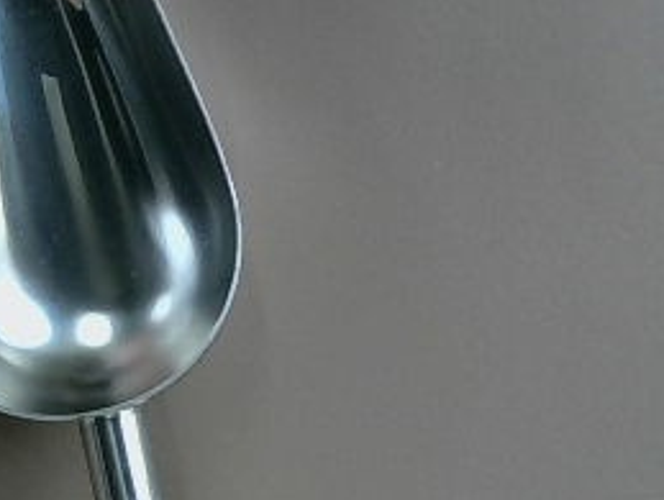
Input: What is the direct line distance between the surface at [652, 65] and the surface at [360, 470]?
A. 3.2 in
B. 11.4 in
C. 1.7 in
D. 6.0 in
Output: D.
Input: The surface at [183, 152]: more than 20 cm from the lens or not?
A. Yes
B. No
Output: A.
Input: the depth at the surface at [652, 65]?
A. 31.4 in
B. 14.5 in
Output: B.
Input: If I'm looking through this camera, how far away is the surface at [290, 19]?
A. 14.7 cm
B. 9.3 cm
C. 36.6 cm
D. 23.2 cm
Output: C.
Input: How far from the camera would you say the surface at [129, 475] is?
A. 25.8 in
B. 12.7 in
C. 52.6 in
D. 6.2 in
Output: B.
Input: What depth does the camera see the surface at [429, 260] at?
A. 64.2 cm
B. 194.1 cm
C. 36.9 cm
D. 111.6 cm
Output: C.
